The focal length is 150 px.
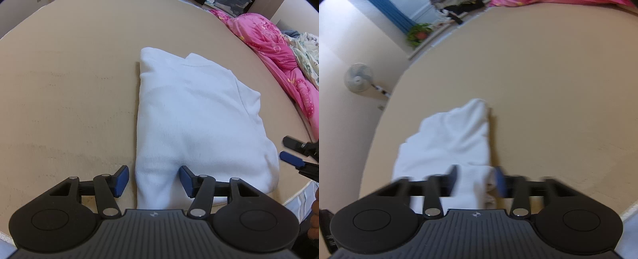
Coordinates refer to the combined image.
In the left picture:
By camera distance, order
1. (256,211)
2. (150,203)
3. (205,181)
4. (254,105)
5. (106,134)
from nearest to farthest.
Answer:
(256,211)
(205,181)
(150,203)
(106,134)
(254,105)

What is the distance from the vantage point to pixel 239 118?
0.719ft

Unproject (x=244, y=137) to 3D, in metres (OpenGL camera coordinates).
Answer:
(0.136, -0.005, -0.202)

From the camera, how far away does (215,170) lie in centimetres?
16.5

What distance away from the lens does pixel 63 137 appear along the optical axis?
148 millimetres

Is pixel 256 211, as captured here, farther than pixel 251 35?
No

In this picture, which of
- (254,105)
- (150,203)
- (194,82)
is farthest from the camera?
(254,105)

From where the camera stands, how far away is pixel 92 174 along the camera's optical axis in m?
0.14

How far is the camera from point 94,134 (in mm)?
163

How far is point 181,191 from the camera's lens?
0.15m

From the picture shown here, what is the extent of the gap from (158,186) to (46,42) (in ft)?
1.15

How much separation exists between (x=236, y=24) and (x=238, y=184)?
1281 mm

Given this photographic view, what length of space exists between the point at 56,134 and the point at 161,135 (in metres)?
0.12

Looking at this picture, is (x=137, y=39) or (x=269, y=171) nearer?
(x=269, y=171)

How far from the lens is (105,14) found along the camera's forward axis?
1.098 ft

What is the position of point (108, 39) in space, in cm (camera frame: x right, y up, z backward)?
(-10.5, 20.7, -26.4)

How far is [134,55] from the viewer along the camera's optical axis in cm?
25.8

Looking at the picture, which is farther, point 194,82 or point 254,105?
point 254,105

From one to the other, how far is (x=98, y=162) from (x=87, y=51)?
21.1 cm

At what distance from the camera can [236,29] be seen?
32.26 inches

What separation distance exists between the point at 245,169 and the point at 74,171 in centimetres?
21.9

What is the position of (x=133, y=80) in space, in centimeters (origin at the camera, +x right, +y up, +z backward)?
(-3.8, 8.6, -22.3)

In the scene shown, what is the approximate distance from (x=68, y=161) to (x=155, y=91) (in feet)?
0.42
